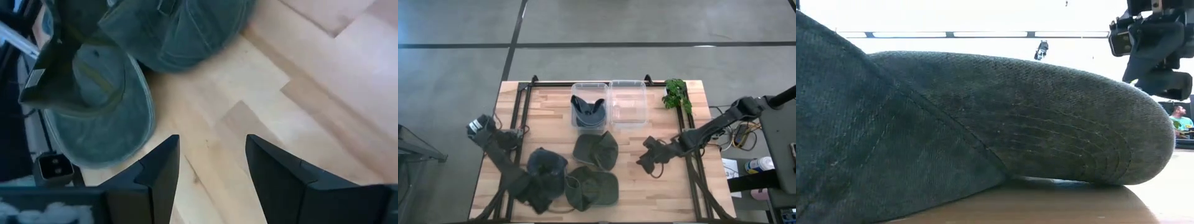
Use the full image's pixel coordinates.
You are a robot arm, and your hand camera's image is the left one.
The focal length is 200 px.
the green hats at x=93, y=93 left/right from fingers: 17 centimeters left.
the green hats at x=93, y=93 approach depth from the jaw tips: 21 centimeters.
